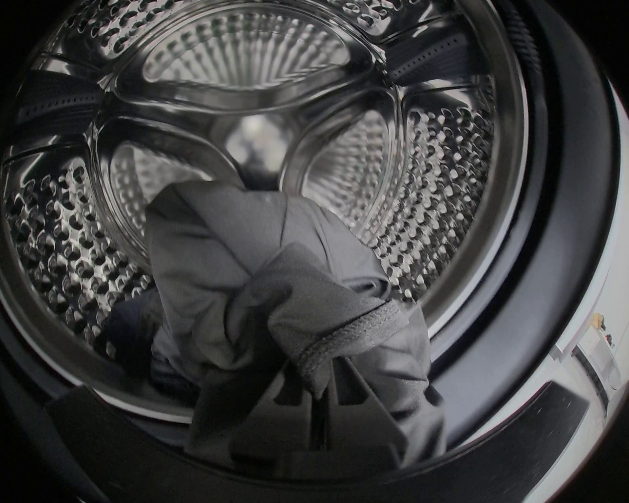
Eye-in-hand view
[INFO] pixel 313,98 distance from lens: 16.2 centimeters
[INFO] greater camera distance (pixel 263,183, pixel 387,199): pixel 387,199
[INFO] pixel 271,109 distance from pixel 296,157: 6.5 centimeters
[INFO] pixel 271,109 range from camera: 15.2 centimeters
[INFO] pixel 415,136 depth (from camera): 21.4 centimeters
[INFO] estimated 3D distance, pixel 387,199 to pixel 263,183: 22.4 centimeters
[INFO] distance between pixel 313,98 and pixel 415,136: 17.2 centimeters
